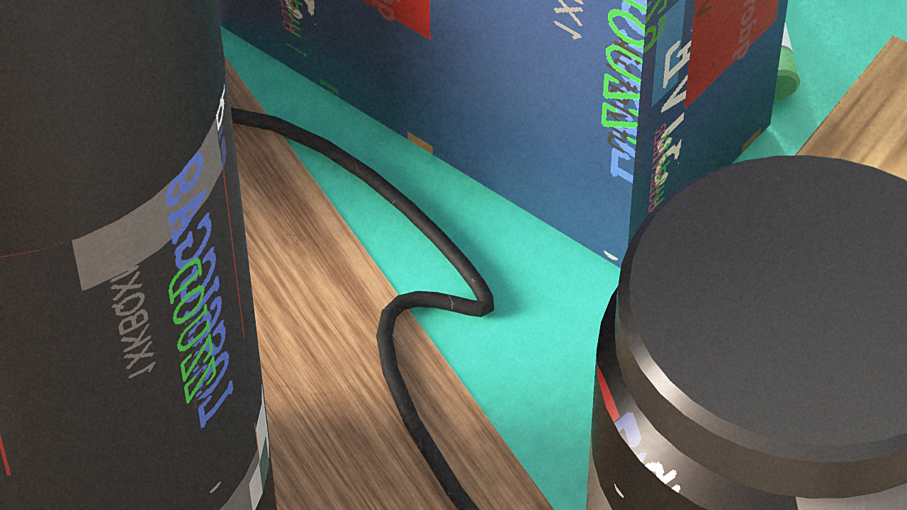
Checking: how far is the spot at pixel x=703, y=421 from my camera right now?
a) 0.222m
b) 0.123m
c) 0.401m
c) 0.401m
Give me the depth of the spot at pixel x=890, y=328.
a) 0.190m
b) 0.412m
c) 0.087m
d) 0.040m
b) 0.412m
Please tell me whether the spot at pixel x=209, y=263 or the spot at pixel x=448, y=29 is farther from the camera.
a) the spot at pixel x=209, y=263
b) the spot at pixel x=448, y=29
b) the spot at pixel x=448, y=29
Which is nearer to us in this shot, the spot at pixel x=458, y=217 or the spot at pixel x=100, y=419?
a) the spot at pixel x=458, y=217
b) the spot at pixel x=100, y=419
b) the spot at pixel x=100, y=419
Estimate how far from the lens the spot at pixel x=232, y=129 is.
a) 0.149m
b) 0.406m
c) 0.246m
b) 0.406m
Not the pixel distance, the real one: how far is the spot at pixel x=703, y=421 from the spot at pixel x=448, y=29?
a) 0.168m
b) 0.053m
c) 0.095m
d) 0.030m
a) 0.168m
